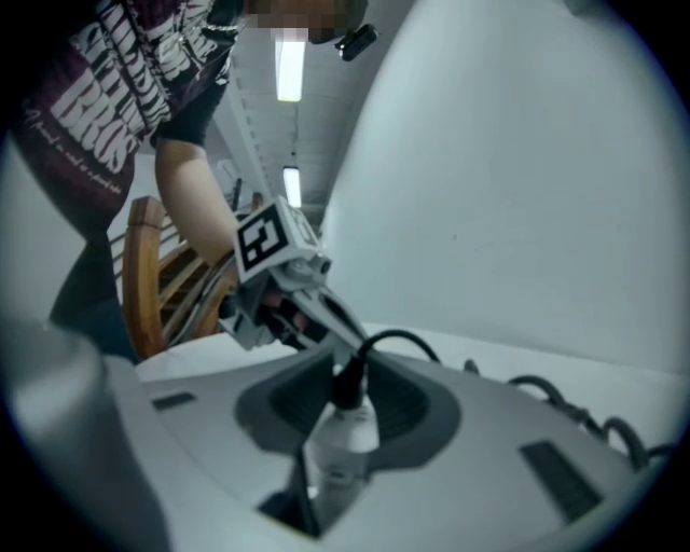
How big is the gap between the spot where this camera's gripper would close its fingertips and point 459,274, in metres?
0.356

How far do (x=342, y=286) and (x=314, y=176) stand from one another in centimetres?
211.5

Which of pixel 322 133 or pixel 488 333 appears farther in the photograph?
pixel 322 133

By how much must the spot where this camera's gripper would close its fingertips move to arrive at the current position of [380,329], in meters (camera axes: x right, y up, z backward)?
(0.082, -0.083, -0.258)

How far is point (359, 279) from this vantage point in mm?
1060

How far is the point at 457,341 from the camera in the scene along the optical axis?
24.8 centimetres

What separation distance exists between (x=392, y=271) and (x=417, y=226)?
0.214 meters

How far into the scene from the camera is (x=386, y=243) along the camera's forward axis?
0.700 meters

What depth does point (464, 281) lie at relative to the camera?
12.77 inches

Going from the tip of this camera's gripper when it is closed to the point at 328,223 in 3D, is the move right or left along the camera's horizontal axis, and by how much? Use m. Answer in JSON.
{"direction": "left", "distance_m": 0.320}

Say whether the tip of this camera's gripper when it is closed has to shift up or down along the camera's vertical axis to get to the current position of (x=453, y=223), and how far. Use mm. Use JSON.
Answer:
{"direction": "up", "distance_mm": 170}

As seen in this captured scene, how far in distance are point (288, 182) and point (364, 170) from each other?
1658 mm

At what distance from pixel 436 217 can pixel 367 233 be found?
54.7 cm

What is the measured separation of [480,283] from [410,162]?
0.473 meters

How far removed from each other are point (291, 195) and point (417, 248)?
263.5 cm

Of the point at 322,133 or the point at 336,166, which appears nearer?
the point at 322,133

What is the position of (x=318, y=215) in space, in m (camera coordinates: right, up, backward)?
(-0.711, 1.349, -3.747)

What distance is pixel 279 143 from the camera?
1.722m

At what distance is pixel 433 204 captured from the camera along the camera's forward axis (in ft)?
1.355

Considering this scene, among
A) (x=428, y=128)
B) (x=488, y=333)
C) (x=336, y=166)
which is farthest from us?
(x=336, y=166)

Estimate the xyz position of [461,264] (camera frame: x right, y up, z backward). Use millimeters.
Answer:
(263, 15, -331)

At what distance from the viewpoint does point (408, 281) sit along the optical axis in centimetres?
54.4

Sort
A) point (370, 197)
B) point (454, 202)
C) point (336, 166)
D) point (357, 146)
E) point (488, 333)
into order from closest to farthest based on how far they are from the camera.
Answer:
point (488, 333) → point (454, 202) → point (370, 197) → point (357, 146) → point (336, 166)

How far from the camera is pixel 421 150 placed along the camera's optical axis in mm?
435

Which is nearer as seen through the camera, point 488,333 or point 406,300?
point 488,333

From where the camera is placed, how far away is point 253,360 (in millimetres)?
224

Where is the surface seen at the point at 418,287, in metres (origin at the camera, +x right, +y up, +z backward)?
(0.222, -0.051, -0.486)
